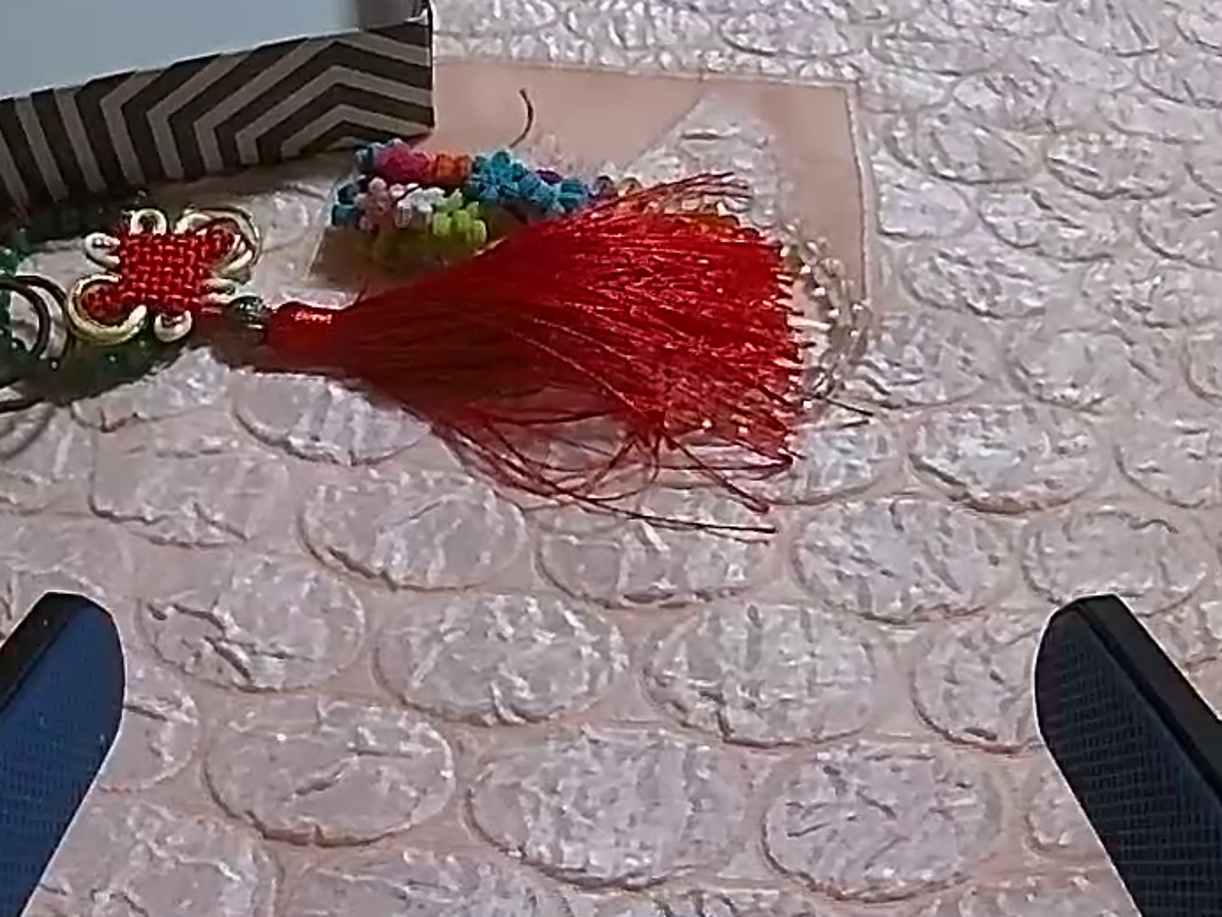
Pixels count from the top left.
Side to side, the width of the red tassel at (617, 347) is about 56 millimeters.
In camera coordinates, the red tassel at (617, 347) has a depth of 226 millimeters.
The maximum extent of the red tassel at (617, 347) is roughly 115 millimeters.
